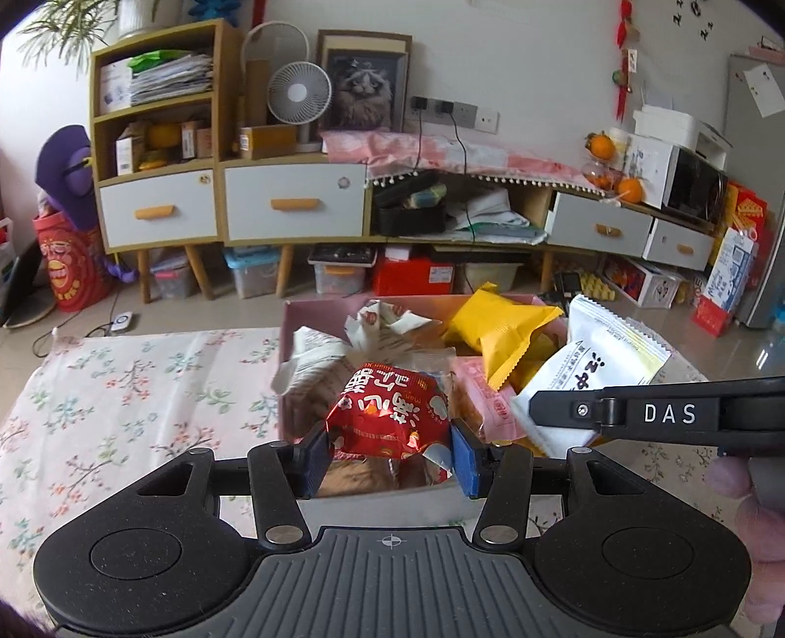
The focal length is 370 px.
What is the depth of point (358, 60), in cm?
86.3
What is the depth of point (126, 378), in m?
0.265
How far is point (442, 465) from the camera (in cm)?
12.7
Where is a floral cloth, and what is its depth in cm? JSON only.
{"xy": [107, 411], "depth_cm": 23.2}
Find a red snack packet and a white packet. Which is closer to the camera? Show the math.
Red snack packet: pixel (391, 412), depth ≈ 12.8 cm
White packet: pixel (603, 353), depth ≈ 16.0 cm
Compare the depths: 12.8 < 16.0
Closer: red snack packet
